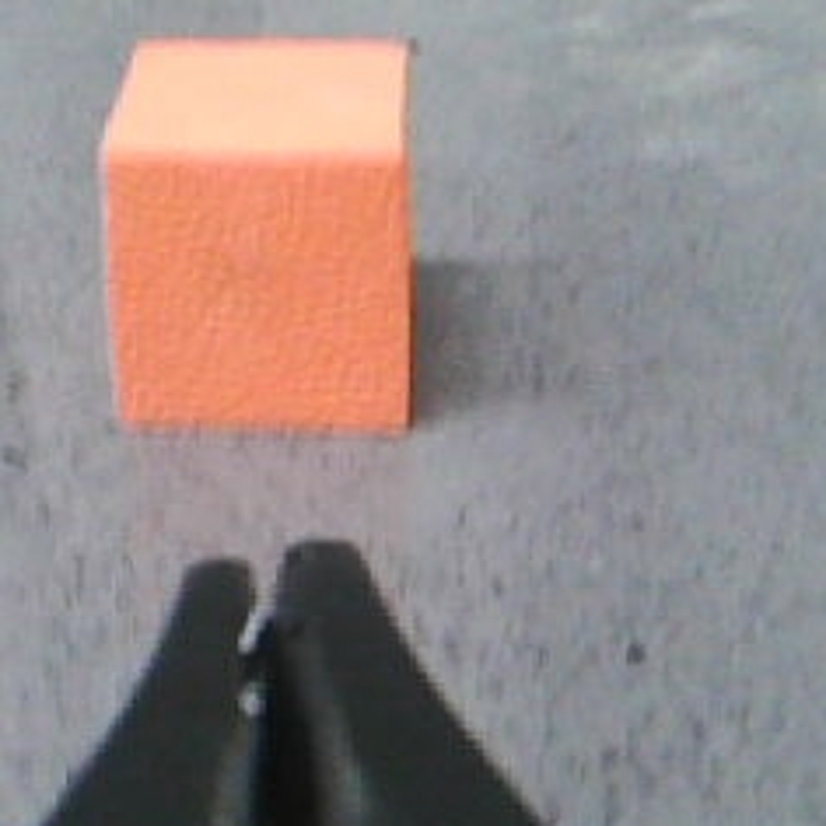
> What's the orange cube's width?
about 0.058 metres
> Need the orange cube's length.
about 0.084 metres
